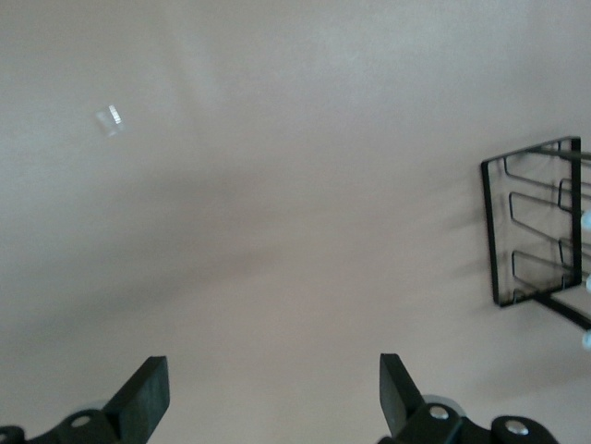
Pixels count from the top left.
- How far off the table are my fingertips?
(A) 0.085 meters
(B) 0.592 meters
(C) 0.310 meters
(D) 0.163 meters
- C
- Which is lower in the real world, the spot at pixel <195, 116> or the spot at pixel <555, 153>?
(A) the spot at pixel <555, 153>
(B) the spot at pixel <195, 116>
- B
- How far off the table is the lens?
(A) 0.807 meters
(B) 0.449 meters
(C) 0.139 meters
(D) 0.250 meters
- B
